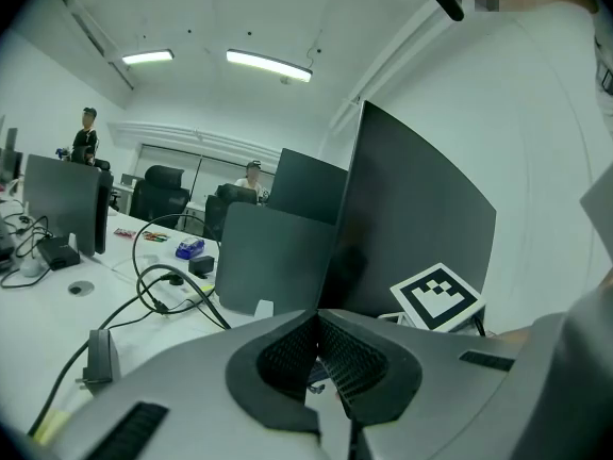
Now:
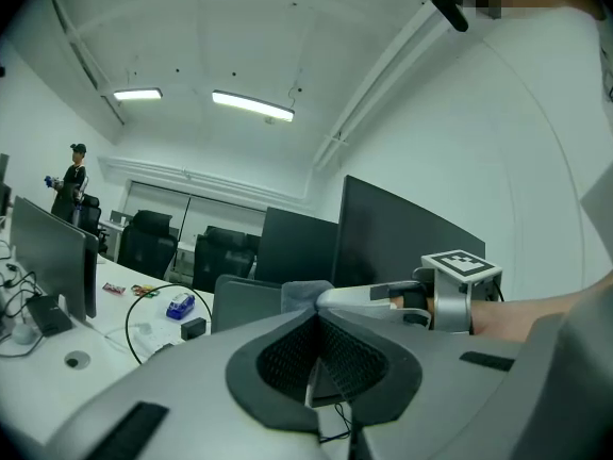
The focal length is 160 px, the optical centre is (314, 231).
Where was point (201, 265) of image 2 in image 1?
[211, 224]
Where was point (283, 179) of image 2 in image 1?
[297, 142]
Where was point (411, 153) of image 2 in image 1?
[432, 123]
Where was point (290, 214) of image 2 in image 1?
[304, 157]
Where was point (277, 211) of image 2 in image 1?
[291, 153]
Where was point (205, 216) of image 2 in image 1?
[217, 177]
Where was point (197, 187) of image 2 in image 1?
[209, 149]
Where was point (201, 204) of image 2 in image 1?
[213, 166]
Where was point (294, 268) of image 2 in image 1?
[304, 209]
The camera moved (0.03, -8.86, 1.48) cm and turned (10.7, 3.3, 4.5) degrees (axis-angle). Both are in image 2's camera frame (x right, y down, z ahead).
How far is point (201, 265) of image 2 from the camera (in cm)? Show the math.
In image 1: (211, 224)
Lens distortion: too large to triangulate
Depth by eye ≈ 128.5 cm
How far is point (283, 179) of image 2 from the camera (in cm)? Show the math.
In image 1: (297, 142)
Lens distortion: too large to triangulate
Depth by eye ≈ 309.3 cm
